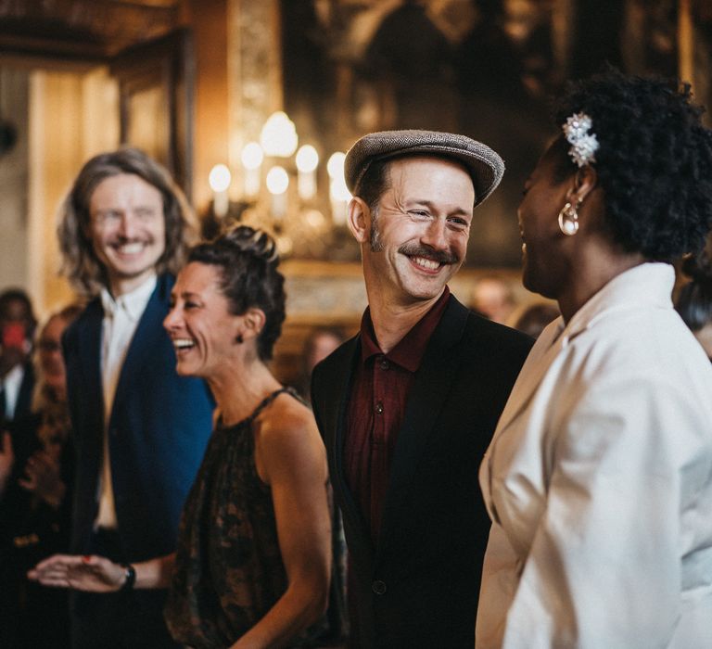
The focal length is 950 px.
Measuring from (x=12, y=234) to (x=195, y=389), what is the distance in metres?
7.48

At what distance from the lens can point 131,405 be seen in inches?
114

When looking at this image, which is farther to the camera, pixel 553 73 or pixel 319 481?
pixel 553 73

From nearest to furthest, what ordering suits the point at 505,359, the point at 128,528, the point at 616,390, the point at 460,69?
1. the point at 616,390
2. the point at 505,359
3. the point at 128,528
4. the point at 460,69

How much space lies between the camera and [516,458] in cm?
139

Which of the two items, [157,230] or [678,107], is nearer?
[678,107]

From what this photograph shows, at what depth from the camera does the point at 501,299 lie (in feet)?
23.3

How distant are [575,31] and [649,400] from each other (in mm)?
8188

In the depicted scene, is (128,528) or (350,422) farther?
(128,528)

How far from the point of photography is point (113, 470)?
9.52 feet

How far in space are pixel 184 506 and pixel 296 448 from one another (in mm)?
444

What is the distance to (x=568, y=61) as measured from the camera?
877 centimetres

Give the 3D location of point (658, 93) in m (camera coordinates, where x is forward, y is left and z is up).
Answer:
(1.49, -0.47, 0.36)

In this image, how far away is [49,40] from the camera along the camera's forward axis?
253 inches

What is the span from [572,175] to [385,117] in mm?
6672

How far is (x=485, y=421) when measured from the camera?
6.19 feet

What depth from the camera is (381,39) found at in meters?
7.98

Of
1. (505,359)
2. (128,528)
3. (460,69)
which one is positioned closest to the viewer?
(505,359)

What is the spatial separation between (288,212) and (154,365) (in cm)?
456

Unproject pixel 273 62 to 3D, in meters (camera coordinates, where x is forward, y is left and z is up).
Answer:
(7.45, 0.64, 2.05)

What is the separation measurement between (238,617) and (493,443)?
42.0 inches

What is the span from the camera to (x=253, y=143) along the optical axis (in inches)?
278

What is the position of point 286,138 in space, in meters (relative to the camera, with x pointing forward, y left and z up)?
(6.54, 0.48, 1.28)
